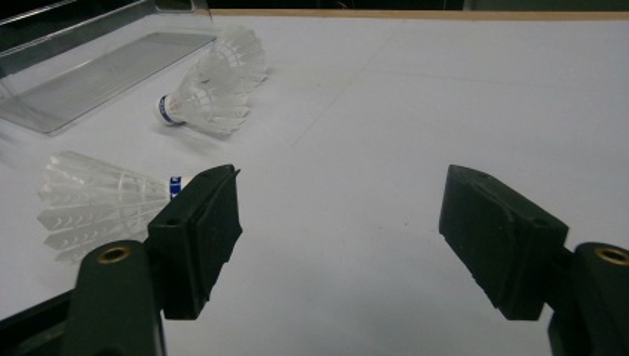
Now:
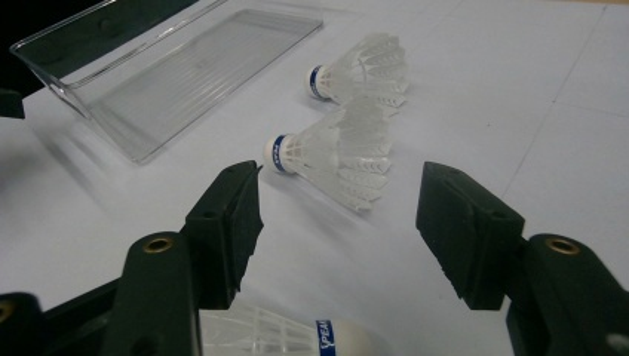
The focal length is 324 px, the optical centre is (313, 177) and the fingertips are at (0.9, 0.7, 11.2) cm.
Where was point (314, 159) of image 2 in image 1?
[191, 109]
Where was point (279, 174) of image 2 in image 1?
[168, 126]
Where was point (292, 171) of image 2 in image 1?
[179, 120]
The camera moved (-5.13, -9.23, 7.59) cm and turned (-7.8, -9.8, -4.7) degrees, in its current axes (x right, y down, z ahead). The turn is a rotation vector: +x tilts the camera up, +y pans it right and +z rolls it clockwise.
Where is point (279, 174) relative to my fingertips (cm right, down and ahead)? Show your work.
Same point in image 1: (168, 126)
Lens distortion: small
Without the rotation = (168, 126) rotated by (7.8, 9.8, 4.7) degrees = (233, 75)
Disparity in y = 75 - 174 = -99 px
Pixels from centre = 75 - 177 = -102 px
Depth = (focal length × move down - pixels from centre × move ahead) / disparity = (324 × (-9.23) - (-102) × 7.59) / (-99) = (-2990.52 - (-774.18)) / (-99) = -2216.34 / (-99) = 22.4 cm
Right of the camera = (x - centre x) × depth / focal length = (279 - 313) × 22.4 / 324 = -2.4 cm
Down from the camera = (y - centre y) × depth / focal length = (174 - 177) × 22.4 / 324 = -0.2 cm
Offset = (right, down, depth) - fingertips = (-2.4, -0.2, 22.4) - (0.9, 0.7, 11.2) = (-3.3, -0.9, 11.2) cm
Between the fingers? no
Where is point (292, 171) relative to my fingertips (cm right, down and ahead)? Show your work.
Same point in image 1: (179, 120)
Lens distortion: small
Without the rotation = (179, 120) rotated by (7.8, 9.8, 4.7) degrees = (243, 69)
Disparity in y = 69 - 171 = -102 px
Pixels from centre = 69 - 177 = -108 px
Depth = (focal length × move down - pixels from centre × move ahead) / disparity = (324 × (-9.23) - (-108) × 7.59) / (-102) = (-2990.52 - (-819.72)) / (-102) = -2170.8 / (-102) = 21.3 cm
Right of the camera = (x - centre x) × depth / focal length = (292 - 313) × 21.3 / 324 = -1.4 cm
Down from the camera = (y - centre y) × depth / focal length = (171 - 177) × 21.3 / 324 = -0.4 cm
Offset = (right, down, depth) - fingertips = (-1.4, -0.4, 21.3) - (0.9, 0.7, 11.2) = (-2.3, -1.1, 10.1) cm
Between the fingers? no
